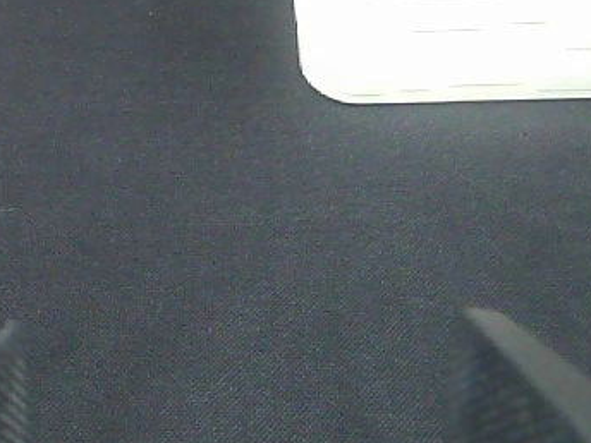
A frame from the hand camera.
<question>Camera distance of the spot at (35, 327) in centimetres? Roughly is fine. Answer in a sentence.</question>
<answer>The spot at (35, 327) lies at roughly 39 cm from the camera.</answer>
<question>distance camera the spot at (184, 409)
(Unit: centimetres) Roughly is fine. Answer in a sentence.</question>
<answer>The camera is separated from the spot at (184, 409) by 37 cm.</answer>
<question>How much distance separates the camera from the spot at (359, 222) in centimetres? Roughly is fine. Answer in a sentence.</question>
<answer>In this image, the depth of the spot at (359, 222) is roughly 43 cm.</answer>
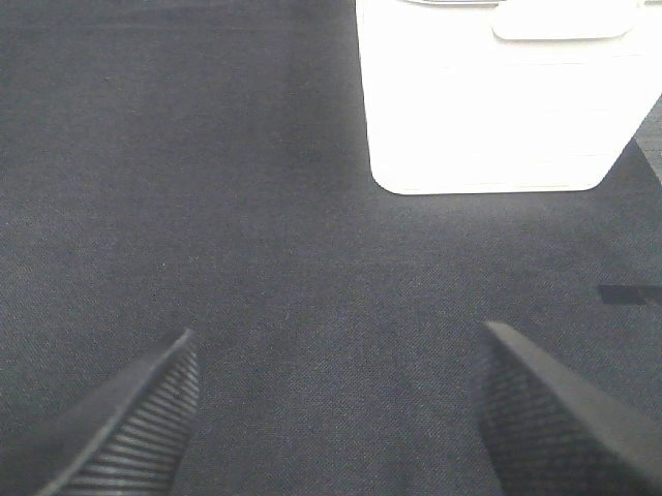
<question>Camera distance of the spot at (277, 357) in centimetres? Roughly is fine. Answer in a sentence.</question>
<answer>The spot at (277, 357) lies at roughly 38 cm from the camera.</answer>
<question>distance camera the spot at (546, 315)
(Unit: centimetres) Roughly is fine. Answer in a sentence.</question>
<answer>The camera is separated from the spot at (546, 315) by 40 cm.</answer>
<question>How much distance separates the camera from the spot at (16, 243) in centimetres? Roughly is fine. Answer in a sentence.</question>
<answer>In this image, the depth of the spot at (16, 243) is roughly 44 cm.</answer>
